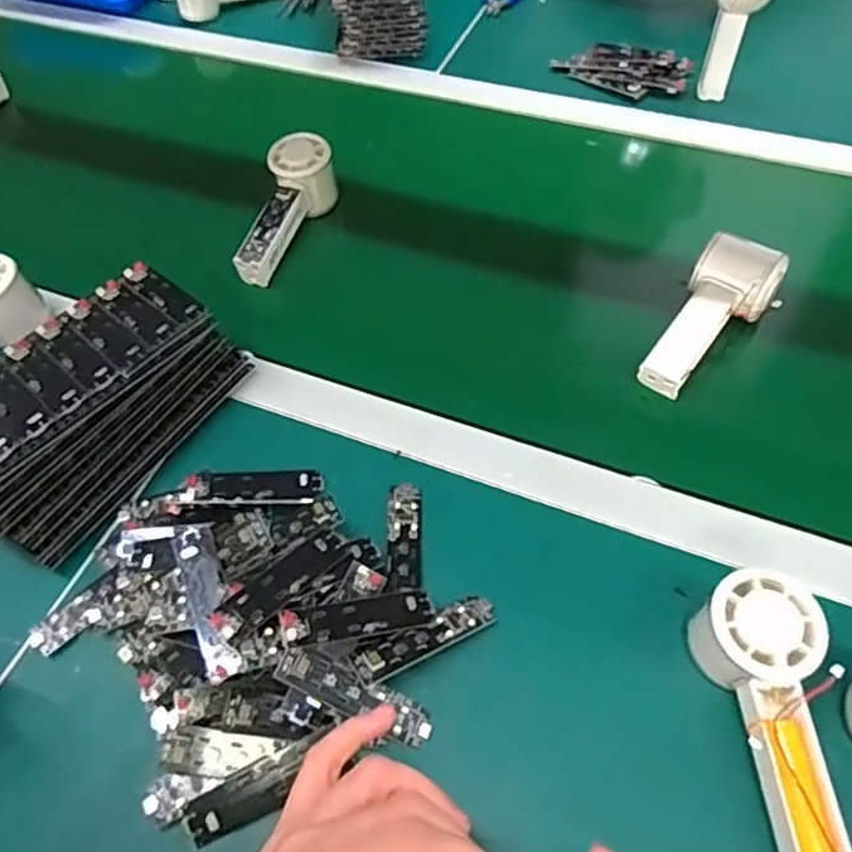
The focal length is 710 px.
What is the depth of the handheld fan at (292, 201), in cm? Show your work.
Edge pixels: (316, 134), (265, 288)
True size ≈ 14.9 cm
Apparent size = √((316 − 265)² + (288 − 134)²) = 162 px
Depth = focal length × true size / apparent size = 710 × 14.9 / 162 = 65.3 cm
